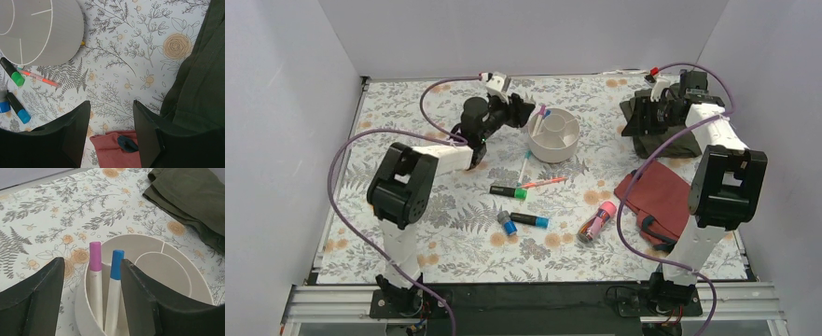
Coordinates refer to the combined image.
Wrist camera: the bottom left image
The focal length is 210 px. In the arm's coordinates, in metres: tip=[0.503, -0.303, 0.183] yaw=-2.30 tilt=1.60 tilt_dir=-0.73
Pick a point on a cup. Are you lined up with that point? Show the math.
Cup: at (178, 267)
Going straight down, the gripper lands at: (62, 332)
Offset right in the image: about 0.103 m
Offset up in the image: about 0.037 m
Image right, in the arm's axes = (cos(yaw), sin(yaw)) = (cos(-2.30), sin(-2.30)) = (-0.666, -0.746)
Image up, in the arm's axes = (-sin(yaw), cos(yaw)) = (0.746, -0.666)
Move = offset right * image right + offset up * image up = 0.103 * (-0.666, -0.746) + 0.037 * (0.746, -0.666) = (-0.041, -0.101) m
Goal = tip + move = (0.503, -0.303) + (-0.041, -0.101) = (0.462, -0.404) m
Distance to move = sqrt((-0.041)^2 + (-0.101)^2) = 0.109 m
Lined up (within 0.02 m)? 0.109 >= 0.02, so no
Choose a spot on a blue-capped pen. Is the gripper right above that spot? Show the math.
Blue-capped pen: at (115, 276)
Going straight down, the gripper lands at: (62, 332)
Offset right in the image: about 0.038 m
Offset up in the image: about 0.028 m
Image right, in the arm's axes = (cos(yaw), sin(yaw)) = (cos(-2.30), sin(-2.30)) = (-0.666, -0.746)
Image up, in the arm's axes = (-sin(yaw), cos(yaw)) = (0.746, -0.666)
Move = offset right * image right + offset up * image up = 0.038 * (-0.666, -0.746) + 0.028 * (0.746, -0.666) = (-0.004, -0.047) m
Goal = tip + move = (0.503, -0.303) + (-0.004, -0.047) = (0.499, -0.350) m
Distance to move = sqrt((-0.004)^2 + (-0.047)^2) = 0.047 m
Lined up (within 0.02 m)? 0.047 >= 0.02, so no
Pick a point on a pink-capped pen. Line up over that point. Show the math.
Pink-capped pen: at (96, 267)
Going straight down, the gripper lands at: (62, 332)
Offset right in the image: about 0.018 m
Offset up in the image: about 0.035 m
Image right, in the arm's axes = (cos(yaw), sin(yaw)) = (cos(-2.30), sin(-2.30)) = (-0.666, -0.746)
Image up, in the arm's axes = (-sin(yaw), cos(yaw)) = (0.746, -0.666)
Move = offset right * image right + offset up * image up = 0.018 * (-0.666, -0.746) + 0.035 * (0.746, -0.666) = (0.014, -0.037) m
Goal = tip + move = (0.503, -0.303) + (0.014, -0.037) = (0.517, -0.340) m
Distance to move = sqrt(0.014^2 + (-0.037)^2) = 0.040 m
Lined up before the move (within 0.02 m)? 0.040 >= 0.02, so no
